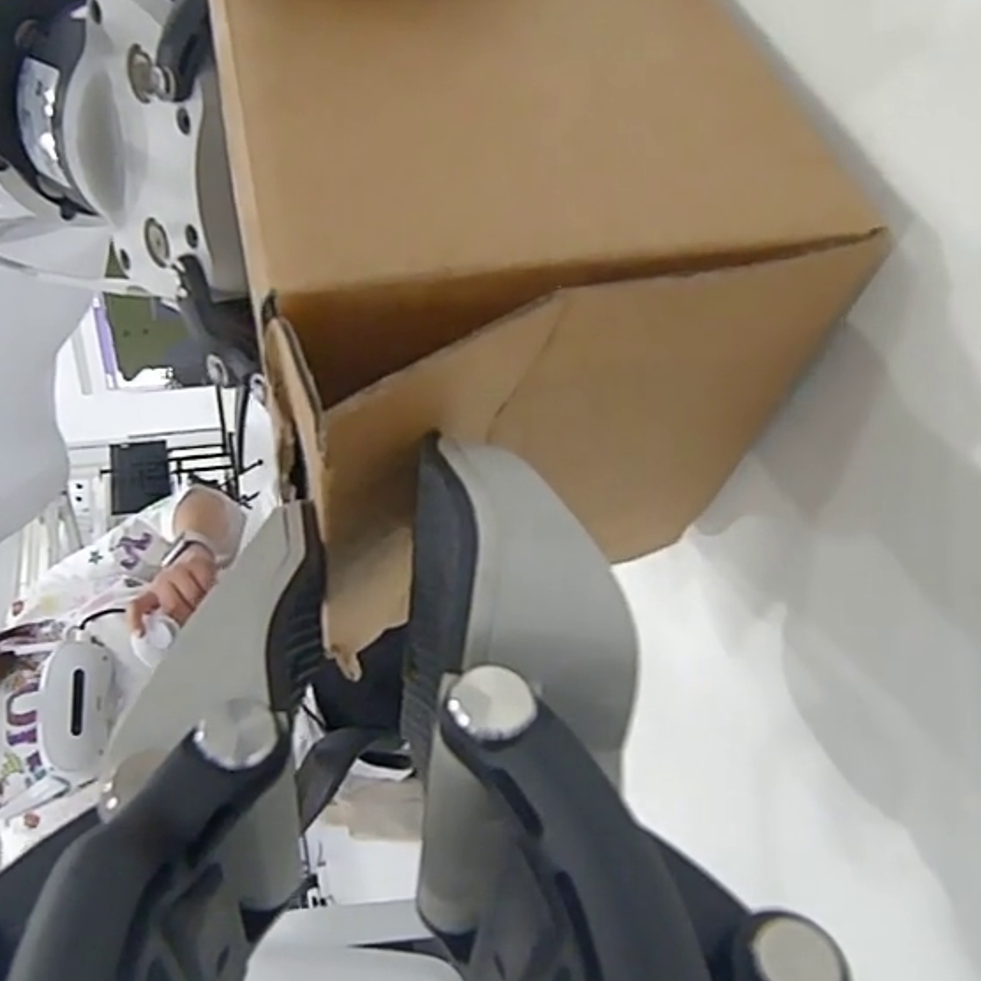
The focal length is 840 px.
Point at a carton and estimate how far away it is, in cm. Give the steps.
Location: (526, 173)
Edge pixels: (265, 314), (879, 208)
Size in pixels = sqrt((879 - 265)^2 + (314 - 208)^2) = 623 px
Real size ≈ 8.2 cm
Depth = focal length * real size / size in pixels = 840 * 8.2 / 623 = 11.1 cm
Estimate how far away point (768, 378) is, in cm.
12.9
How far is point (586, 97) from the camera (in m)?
0.117
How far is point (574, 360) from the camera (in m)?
0.110
